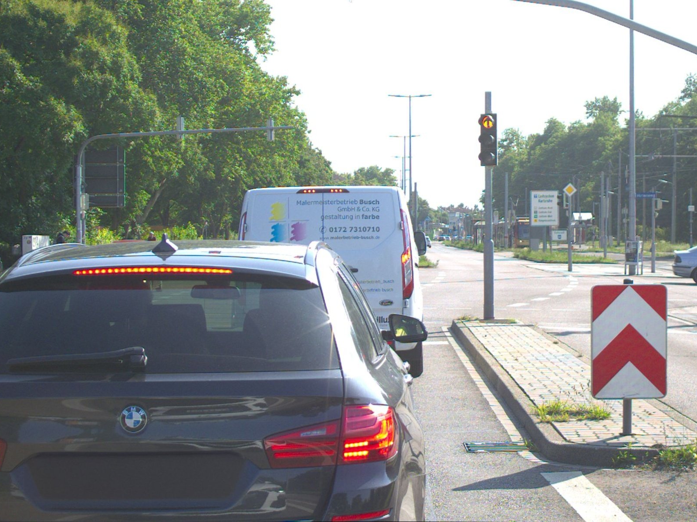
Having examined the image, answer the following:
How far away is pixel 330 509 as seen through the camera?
15.0 feet

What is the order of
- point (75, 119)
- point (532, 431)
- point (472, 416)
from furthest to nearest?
point (75, 119), point (472, 416), point (532, 431)

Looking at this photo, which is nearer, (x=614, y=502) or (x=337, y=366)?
(x=337, y=366)

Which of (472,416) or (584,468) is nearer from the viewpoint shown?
(584,468)

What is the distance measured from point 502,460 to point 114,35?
52.0m

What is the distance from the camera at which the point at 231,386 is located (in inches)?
182

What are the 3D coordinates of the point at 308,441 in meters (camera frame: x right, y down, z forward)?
(-0.12, 0.55, 4.58)

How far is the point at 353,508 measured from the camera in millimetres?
4555

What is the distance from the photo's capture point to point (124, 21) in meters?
60.3

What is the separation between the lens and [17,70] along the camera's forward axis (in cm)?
5538

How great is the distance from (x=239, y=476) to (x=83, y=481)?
514mm

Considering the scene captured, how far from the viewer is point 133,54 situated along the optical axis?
5956 centimetres

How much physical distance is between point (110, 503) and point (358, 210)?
407 inches

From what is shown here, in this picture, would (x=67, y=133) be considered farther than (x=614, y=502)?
Yes

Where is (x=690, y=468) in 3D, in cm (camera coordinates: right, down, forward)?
(214, 129, 931)

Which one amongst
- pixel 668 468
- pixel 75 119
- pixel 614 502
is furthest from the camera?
pixel 75 119

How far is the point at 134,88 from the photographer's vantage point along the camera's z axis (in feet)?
197

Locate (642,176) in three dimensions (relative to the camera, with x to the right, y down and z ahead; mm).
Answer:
(10866, -3092, 54950)

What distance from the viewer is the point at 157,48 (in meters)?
66.3

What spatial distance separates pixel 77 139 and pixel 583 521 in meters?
50.0

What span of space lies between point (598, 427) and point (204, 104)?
188ft

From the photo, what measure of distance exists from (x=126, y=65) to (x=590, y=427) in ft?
167

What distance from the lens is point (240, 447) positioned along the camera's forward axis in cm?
453
